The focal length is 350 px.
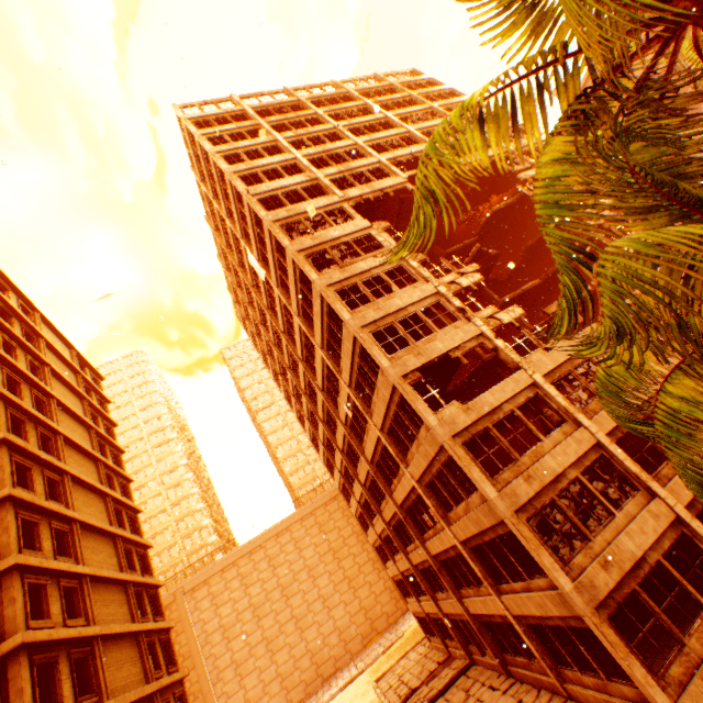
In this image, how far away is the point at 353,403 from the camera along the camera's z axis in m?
20.6

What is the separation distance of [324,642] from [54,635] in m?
39.8

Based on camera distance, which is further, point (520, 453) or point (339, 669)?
point (339, 669)

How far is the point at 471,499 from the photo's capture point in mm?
13000

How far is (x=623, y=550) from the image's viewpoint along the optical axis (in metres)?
10.9

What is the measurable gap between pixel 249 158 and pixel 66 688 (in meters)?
30.3

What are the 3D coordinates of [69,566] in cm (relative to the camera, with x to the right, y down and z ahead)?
(-1355, 1033, 1691)

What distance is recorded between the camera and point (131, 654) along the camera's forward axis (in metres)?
19.2

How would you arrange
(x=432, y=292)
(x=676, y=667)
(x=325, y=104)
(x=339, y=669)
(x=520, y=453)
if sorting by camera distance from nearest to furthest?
(x=676, y=667)
(x=432, y=292)
(x=520, y=453)
(x=325, y=104)
(x=339, y=669)

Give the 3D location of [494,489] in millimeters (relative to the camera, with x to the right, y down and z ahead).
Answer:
(4801, 4617, 11773)

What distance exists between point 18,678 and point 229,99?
37.3m

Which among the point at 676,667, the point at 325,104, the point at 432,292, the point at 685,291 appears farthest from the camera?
the point at 325,104

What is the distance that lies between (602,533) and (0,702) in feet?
68.1

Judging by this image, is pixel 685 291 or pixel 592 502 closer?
pixel 685 291

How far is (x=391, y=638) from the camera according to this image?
38.2 meters

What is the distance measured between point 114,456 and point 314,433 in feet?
57.2

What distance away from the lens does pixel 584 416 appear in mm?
13508

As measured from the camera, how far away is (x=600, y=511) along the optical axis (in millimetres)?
15266

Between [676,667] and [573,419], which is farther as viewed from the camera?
[573,419]

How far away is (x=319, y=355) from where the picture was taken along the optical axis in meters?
21.8

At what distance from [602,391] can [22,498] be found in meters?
22.3

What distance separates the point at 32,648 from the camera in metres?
13.3

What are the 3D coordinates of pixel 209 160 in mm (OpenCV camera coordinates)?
(-10965, -14690, 27094)
